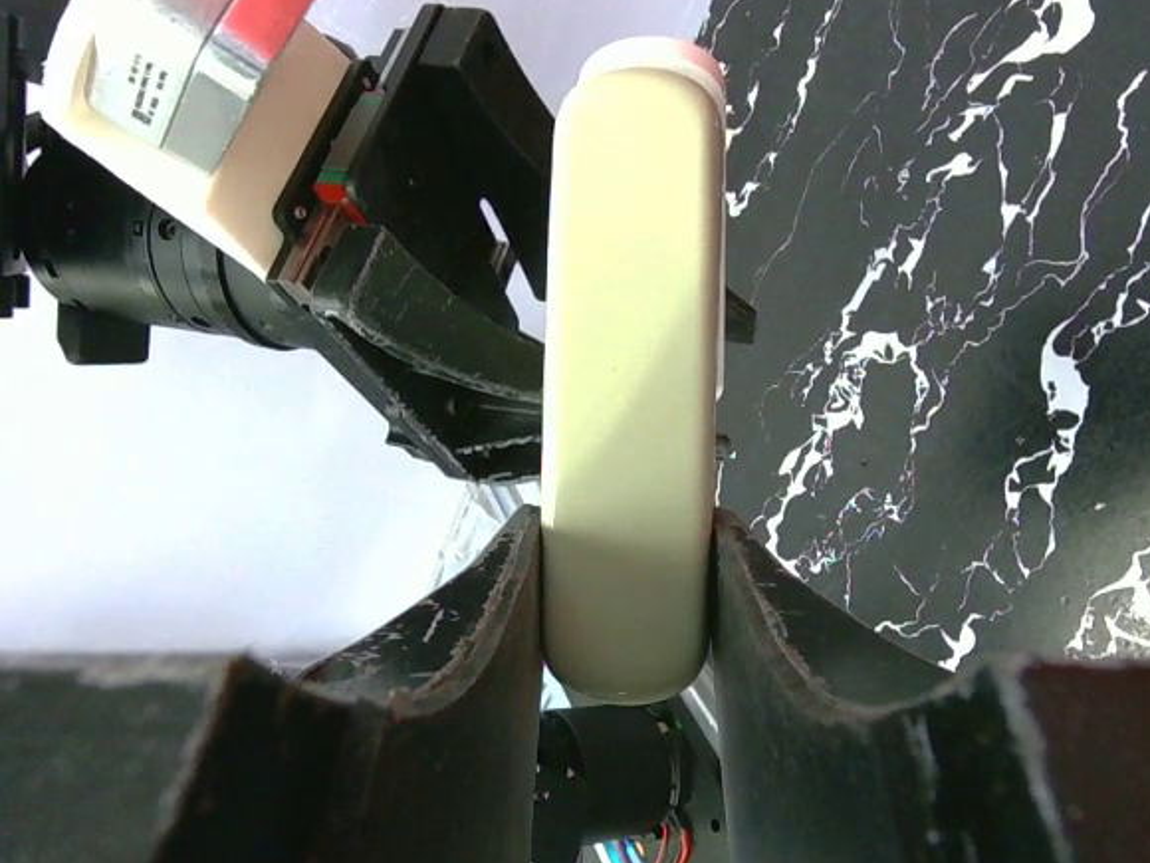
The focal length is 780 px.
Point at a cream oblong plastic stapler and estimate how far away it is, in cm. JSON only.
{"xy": [641, 143], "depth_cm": 12.4}
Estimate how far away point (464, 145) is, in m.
0.20
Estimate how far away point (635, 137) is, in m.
0.12
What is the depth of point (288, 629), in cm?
64.9
